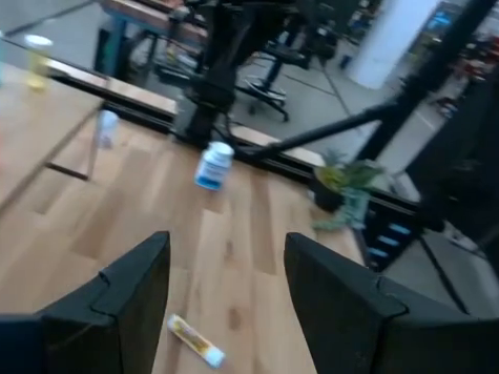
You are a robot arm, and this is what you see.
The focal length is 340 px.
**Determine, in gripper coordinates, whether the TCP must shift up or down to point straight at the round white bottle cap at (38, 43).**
You'd move up.

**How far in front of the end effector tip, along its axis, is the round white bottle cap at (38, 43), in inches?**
13.5 inches from the fingertips.

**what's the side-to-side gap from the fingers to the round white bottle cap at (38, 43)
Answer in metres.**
About 0.209 metres left.

